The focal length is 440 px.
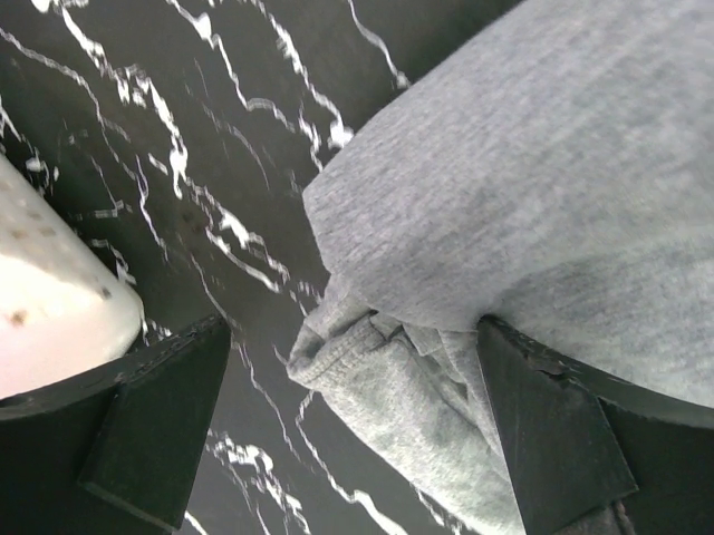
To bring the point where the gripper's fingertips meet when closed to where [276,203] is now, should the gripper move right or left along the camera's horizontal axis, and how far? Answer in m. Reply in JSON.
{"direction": "left", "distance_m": 0.032}

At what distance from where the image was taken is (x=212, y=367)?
13.4cm

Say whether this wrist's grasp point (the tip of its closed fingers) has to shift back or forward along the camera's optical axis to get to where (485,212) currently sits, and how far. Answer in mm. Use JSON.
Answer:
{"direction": "back", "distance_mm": 27}

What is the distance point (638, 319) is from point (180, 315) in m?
0.202

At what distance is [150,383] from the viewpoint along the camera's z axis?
0.309ft

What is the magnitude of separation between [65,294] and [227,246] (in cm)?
7.5

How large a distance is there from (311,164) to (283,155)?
0.041 ft

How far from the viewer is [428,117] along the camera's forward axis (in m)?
0.123

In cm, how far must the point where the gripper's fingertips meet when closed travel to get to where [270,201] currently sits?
6.7

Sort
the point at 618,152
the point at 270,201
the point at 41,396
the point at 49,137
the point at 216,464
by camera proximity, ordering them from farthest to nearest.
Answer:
the point at 216,464
the point at 49,137
the point at 270,201
the point at 618,152
the point at 41,396

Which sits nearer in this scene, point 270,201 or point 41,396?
point 41,396

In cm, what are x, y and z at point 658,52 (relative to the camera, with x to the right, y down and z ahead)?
(7.3, -5.3, 10.4)

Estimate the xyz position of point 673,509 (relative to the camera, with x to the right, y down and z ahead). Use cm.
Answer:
(4.5, 3.4, 6.2)

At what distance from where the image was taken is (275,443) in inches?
9.05

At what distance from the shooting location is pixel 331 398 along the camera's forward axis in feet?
0.521

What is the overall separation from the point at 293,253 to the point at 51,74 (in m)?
0.148

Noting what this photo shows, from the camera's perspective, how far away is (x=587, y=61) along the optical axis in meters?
0.109

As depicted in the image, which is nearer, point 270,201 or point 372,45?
point 372,45

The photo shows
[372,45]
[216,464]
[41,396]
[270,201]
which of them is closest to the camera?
[41,396]

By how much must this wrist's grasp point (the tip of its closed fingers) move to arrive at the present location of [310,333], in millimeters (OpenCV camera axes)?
(-16, 3, 10)

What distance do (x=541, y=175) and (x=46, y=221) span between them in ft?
0.748

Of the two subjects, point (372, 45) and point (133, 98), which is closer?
point (372, 45)

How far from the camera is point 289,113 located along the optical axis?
0.537ft

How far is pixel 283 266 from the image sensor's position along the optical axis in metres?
0.189

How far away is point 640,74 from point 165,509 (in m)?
0.157

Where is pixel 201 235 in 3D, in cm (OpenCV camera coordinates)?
(-7.3, -1.7, 20.1)

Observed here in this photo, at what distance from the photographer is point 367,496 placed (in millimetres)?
217
